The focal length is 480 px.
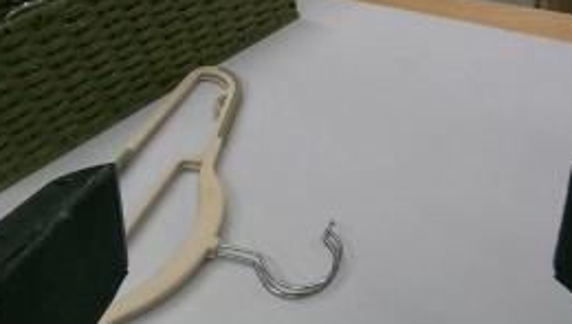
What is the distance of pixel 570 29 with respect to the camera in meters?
0.464

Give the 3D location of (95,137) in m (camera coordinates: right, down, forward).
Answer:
(-0.173, -0.022, 0.439)

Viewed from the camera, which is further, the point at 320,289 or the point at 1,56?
the point at 1,56

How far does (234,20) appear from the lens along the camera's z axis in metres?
0.495

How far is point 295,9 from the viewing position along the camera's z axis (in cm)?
54.5

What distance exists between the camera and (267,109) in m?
0.424

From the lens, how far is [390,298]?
259 millimetres

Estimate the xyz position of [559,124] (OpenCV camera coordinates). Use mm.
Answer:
(196, -27, 336)

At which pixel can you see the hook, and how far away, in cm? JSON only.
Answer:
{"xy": [293, 292], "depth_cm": 27.3}

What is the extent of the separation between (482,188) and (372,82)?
0.156 meters

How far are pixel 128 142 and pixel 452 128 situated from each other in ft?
0.867

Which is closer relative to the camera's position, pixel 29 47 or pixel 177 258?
pixel 177 258

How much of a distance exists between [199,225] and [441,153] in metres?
0.176

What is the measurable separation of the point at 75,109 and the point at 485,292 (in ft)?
1.157

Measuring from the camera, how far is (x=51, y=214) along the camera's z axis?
7.3 centimetres

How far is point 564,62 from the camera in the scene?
0.390m

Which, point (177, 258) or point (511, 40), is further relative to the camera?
point (511, 40)

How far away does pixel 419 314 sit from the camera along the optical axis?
0.249m
